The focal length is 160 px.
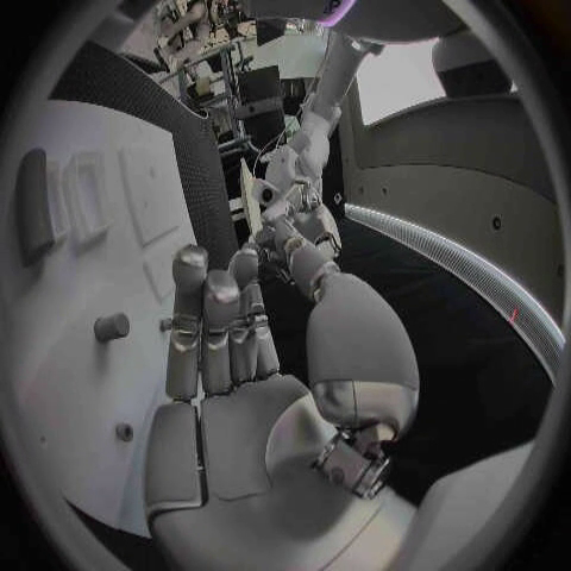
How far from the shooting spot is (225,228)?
1.917 ft

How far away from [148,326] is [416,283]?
1.556 meters

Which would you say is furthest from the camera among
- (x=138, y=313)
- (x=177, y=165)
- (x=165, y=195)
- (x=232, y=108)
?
(x=232, y=108)

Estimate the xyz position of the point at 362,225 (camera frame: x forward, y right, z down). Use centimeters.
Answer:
(234.5, 131.8, -78.1)

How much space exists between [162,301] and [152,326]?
0.037 meters

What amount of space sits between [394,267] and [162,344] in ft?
5.515

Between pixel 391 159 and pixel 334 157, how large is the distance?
1.399 meters

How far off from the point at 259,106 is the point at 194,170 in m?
0.941

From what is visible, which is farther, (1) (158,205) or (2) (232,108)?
(2) (232,108)

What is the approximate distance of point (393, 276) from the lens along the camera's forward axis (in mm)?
1199

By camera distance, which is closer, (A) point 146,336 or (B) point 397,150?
(A) point 146,336

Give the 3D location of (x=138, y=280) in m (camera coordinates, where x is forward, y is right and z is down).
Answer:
(0.150, -0.175, -0.005)

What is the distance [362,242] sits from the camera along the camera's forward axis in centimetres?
186.9

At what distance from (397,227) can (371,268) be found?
67.8cm

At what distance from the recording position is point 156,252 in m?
0.186

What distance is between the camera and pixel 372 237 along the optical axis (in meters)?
1.900

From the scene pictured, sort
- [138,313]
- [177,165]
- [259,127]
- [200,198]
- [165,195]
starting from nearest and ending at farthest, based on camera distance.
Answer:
[138,313], [165,195], [177,165], [200,198], [259,127]

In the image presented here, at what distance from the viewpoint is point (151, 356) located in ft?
0.501

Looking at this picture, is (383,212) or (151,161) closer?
(151,161)

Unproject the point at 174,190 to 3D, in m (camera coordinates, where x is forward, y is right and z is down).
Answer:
(0.242, -0.201, -0.142)

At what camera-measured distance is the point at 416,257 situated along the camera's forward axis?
1279 millimetres

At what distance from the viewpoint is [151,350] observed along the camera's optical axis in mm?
155

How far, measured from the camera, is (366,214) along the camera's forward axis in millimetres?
2161
